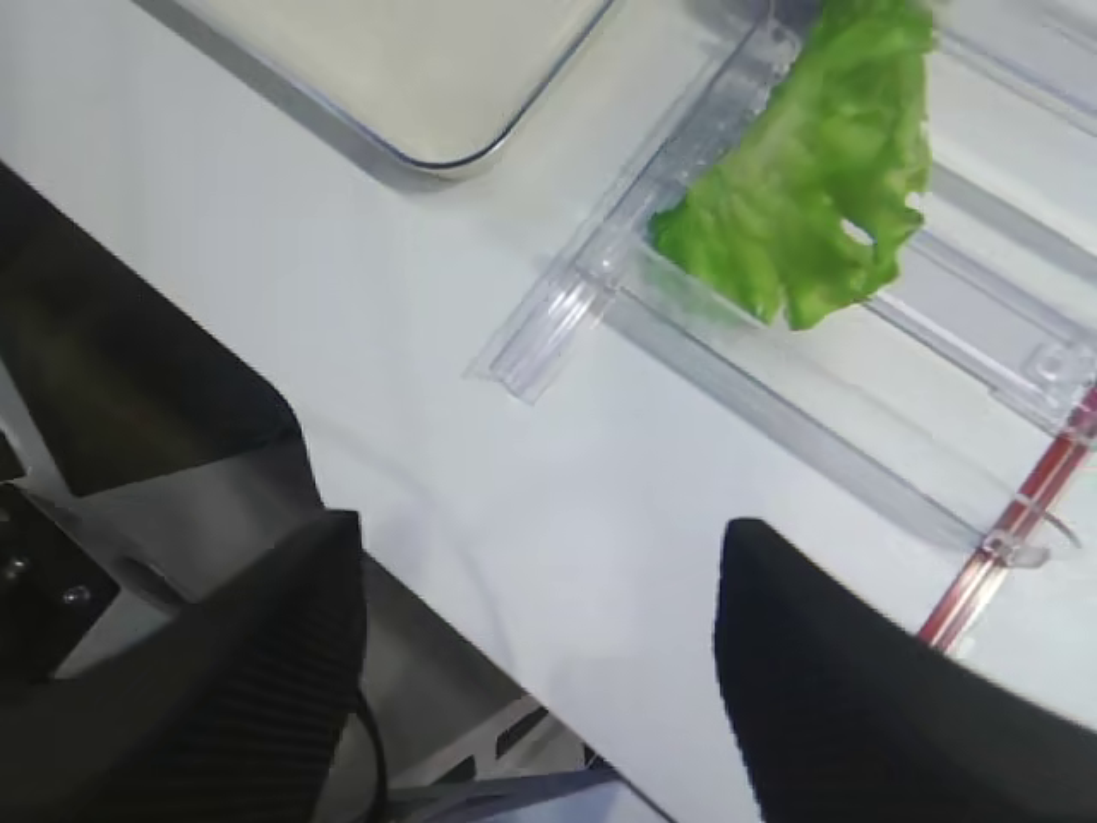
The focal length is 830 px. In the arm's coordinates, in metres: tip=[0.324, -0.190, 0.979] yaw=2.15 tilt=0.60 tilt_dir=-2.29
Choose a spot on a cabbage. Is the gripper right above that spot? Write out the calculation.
Cabbage: pixel (815, 163)
Where the gripper would land: (638, 552)
Error right in the picture ≈ 0.056 m
Error up in the picture ≈ 0.109 m
Picture right, in the arm's axes = (cos(yaw), sin(yaw)) = (cos(2.15), sin(2.15)) = (-0.547, 0.837)
Picture up, in the arm's axes = (-sin(yaw), cos(yaw)) = (-0.837, -0.547)
Move = error right · picture right + error up · picture up = 0.056 · (-0.547, 0.837) + 0.109 · (-0.837, -0.547) = (-0.122, -0.013) m
Target = tip + move = (0.324, -0.190) + (-0.122, -0.013) = (0.202, -0.203) m
Distance to move = √((-0.122)² + (-0.013)²) = 0.123 m
Lined up (within 0.02 m)? 0.123 ≥ 0.02, so no
